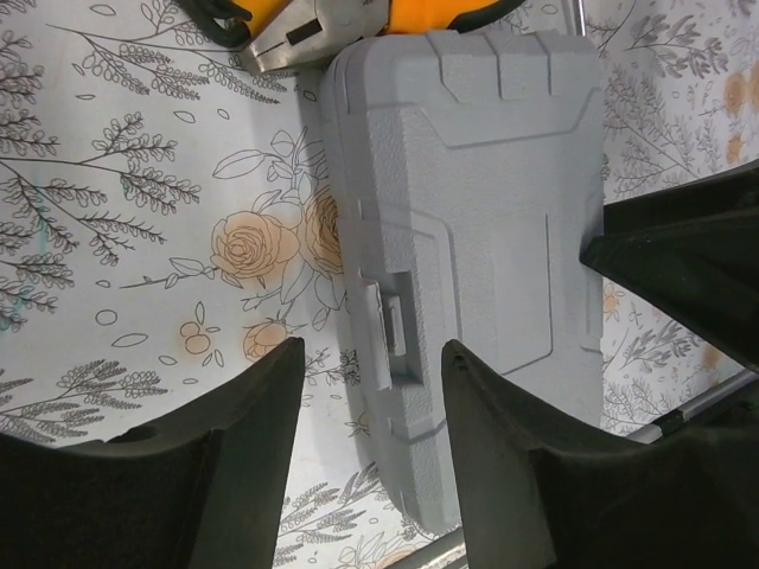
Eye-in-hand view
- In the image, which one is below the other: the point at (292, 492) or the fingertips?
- The point at (292, 492)
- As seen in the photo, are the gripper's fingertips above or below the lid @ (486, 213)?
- Below
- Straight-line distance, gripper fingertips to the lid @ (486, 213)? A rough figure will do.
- About 7 centimeters
